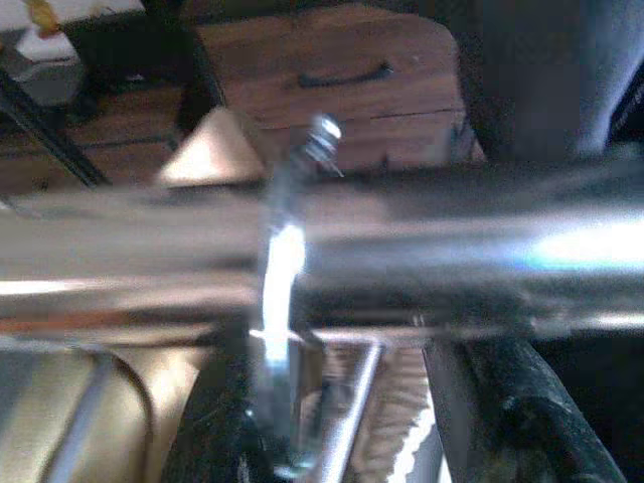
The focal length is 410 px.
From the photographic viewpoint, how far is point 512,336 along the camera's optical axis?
0.218 feet

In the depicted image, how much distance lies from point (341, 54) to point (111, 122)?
1.684 feet

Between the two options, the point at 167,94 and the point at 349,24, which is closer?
the point at 349,24

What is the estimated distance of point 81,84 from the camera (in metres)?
0.83

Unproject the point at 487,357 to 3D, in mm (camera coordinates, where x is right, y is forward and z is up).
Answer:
(27, 66, -19)

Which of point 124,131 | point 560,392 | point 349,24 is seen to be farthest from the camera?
point 124,131

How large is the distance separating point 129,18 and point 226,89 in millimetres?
322

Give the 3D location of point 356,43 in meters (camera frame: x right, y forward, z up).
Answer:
(0.046, 0.568, 0.274)

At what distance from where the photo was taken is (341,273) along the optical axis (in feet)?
0.21

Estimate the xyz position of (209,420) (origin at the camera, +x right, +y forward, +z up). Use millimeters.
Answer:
(-17, 62, -27)

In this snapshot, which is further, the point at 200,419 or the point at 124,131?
the point at 124,131

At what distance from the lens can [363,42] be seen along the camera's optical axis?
569 millimetres

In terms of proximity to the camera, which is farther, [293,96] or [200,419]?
[293,96]

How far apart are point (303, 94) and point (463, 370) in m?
0.63

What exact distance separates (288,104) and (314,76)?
66 mm

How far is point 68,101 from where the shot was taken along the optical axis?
0.82 meters

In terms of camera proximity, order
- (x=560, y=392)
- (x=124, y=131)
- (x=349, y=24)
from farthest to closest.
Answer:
(x=124, y=131) → (x=349, y=24) → (x=560, y=392)

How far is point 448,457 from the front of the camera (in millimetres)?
75

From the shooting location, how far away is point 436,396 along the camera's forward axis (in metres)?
0.08

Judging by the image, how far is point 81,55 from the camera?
828mm

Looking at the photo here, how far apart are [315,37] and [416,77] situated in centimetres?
16.6

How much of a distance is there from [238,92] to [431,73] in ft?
0.97

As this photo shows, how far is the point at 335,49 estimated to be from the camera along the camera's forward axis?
22.58 inches
